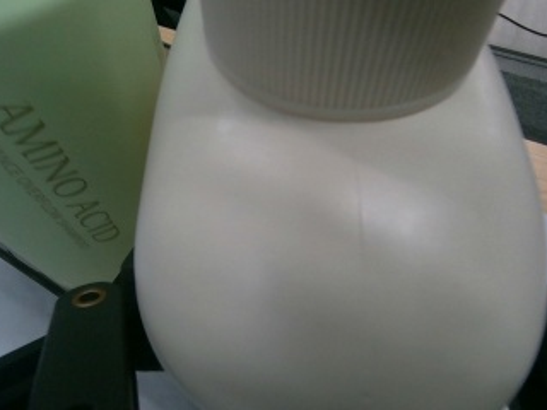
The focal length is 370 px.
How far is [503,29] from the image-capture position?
56.32 inches

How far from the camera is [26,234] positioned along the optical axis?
0.353ft

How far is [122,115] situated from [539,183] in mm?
321

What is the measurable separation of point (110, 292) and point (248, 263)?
1.41 inches

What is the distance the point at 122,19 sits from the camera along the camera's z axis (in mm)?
79

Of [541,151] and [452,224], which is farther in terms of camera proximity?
[541,151]

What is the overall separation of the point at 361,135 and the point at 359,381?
41 mm

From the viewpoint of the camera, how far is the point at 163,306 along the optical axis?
0.07 metres

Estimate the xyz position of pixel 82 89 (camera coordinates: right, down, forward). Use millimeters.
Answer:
(-42, -25, 80)

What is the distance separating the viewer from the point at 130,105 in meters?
0.09

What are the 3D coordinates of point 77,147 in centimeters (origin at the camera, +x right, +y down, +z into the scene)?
(-4.7, -1.4, 8.9)

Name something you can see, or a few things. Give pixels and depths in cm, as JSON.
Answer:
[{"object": "green bottle", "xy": [35, 128], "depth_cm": 8.0}, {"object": "cream pump bottle", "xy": [342, 257], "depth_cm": 5.9}]

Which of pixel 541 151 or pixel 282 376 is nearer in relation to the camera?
pixel 282 376

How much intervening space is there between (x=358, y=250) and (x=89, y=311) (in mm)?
52

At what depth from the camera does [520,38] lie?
1.40m

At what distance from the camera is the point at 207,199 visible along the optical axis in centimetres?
6.5

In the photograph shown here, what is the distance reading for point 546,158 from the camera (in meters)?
0.31

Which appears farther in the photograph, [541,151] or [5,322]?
[541,151]
